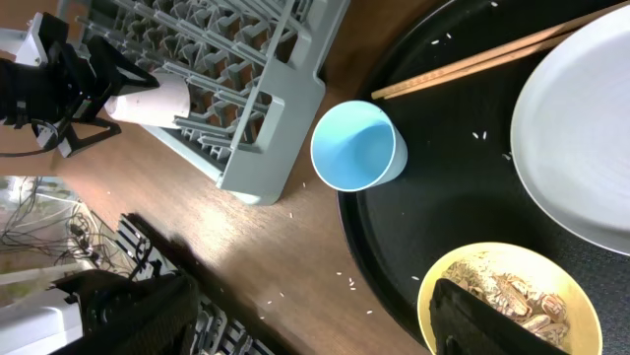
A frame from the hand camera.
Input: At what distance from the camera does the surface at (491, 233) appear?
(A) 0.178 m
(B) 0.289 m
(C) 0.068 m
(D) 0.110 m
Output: (B) 0.289 m
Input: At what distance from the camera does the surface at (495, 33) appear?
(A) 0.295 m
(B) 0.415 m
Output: (A) 0.295 m
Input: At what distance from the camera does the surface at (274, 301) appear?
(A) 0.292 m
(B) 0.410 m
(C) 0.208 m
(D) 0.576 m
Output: (B) 0.410 m
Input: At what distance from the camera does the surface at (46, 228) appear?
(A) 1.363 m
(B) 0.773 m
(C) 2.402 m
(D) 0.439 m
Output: (C) 2.402 m
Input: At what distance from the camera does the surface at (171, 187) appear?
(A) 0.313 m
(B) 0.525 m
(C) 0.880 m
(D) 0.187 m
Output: (B) 0.525 m
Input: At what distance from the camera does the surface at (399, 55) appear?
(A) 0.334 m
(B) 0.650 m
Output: (A) 0.334 m
